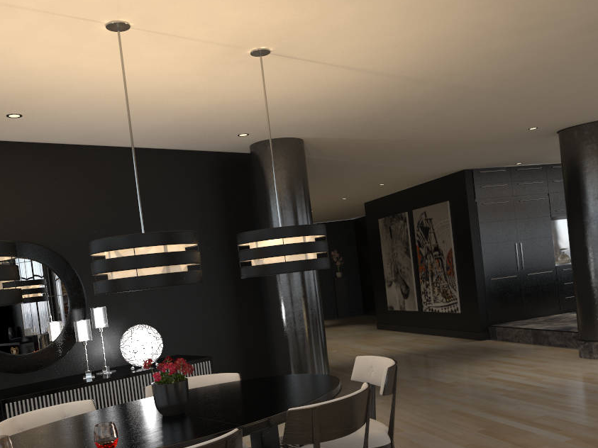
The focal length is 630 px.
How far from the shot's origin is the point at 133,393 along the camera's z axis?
16.1 ft

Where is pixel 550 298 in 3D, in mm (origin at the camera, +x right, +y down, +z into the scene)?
(4169, 1230, 10325)

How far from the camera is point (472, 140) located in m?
7.61

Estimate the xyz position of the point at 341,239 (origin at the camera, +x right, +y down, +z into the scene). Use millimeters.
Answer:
(1204, 441, 17782)

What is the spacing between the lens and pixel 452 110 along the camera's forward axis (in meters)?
5.92

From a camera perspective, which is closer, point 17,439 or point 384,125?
point 17,439

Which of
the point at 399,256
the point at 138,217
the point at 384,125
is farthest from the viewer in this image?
the point at 399,256

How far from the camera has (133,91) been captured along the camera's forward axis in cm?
430

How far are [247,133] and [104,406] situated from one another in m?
2.72

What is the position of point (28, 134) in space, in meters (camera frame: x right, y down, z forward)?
(-2.13, -0.70, 5.04)

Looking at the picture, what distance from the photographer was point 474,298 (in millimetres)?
9981

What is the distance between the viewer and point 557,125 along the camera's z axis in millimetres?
7252

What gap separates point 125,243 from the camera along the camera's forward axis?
2893mm

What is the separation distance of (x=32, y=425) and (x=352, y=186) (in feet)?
25.3

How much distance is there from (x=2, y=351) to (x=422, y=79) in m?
3.85

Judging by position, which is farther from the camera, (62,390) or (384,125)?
(384,125)

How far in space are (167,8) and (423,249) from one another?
8779mm

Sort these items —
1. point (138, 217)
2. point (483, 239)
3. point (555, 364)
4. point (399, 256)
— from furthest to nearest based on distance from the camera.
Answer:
point (399, 256) > point (483, 239) > point (555, 364) > point (138, 217)

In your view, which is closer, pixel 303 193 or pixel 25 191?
pixel 25 191

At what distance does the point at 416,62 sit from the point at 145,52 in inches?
71.8

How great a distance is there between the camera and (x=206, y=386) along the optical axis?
12.6 feet

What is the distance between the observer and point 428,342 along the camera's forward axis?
1040 centimetres

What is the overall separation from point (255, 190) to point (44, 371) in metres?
2.62
